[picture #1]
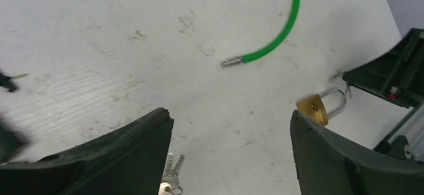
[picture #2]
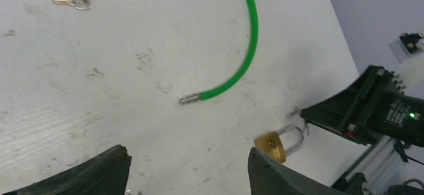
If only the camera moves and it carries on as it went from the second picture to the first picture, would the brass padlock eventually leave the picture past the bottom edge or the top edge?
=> The top edge
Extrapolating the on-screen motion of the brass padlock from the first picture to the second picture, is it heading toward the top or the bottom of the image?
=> The bottom
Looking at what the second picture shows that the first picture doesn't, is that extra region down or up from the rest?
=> Up
